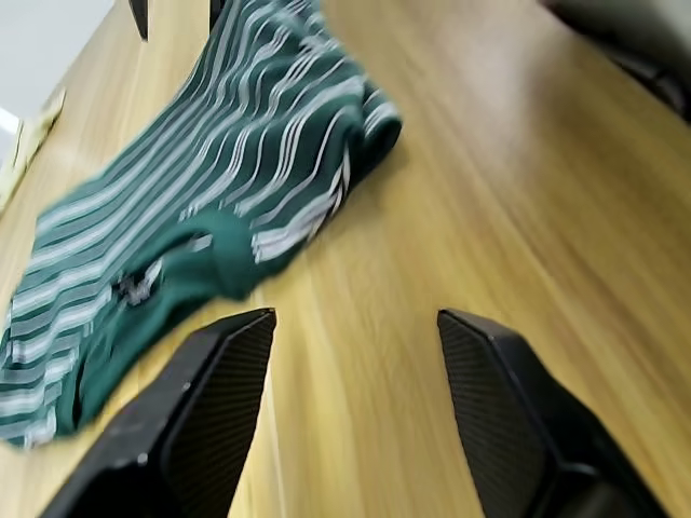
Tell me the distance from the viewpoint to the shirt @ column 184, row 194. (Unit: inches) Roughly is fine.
9 inches

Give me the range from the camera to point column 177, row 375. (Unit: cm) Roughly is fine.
6 centimeters

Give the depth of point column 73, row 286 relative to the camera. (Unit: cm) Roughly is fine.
25 centimeters

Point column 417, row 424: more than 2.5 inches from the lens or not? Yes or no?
yes

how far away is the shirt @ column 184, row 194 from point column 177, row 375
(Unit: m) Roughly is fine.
0.19 meters

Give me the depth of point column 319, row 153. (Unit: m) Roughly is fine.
0.16 meters

